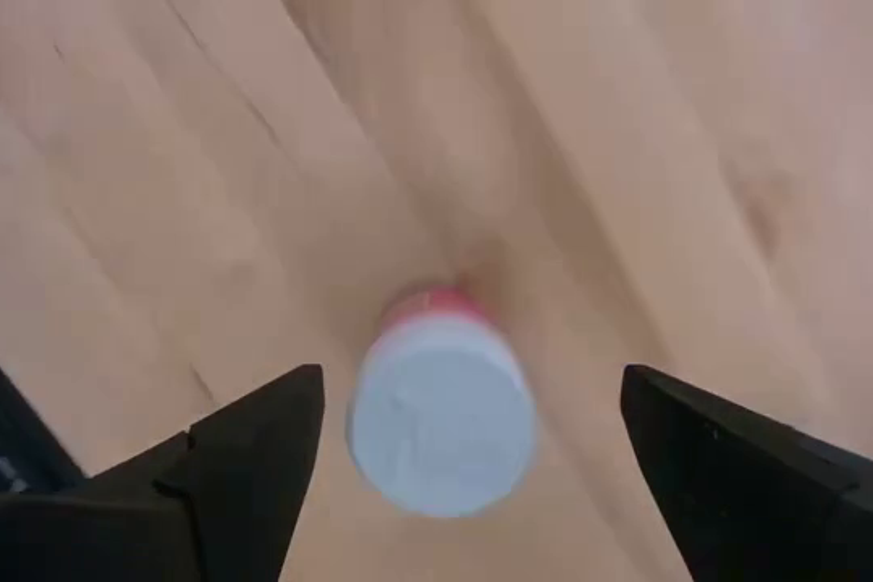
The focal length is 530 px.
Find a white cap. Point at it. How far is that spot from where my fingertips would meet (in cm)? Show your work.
Where the fingertips would meet: at (479, 384), depth ≈ 10.9 cm
White cap: at (442, 422), depth ≈ 10.0 cm
Forward = object depth - fingertip depth = 10.0 - 10.9 = -0.9 cm
Right of the fingertips ≈ -0.8 cm
Down from the fingertips ≈ 0.6 cm
Total distance = √(forward² + right² + down²) = √((-0.9)² + (-0.8)² + 0.6²) = 1.3 cm
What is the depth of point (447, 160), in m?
0.167
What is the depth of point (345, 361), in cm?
17.7
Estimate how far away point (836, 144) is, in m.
0.167
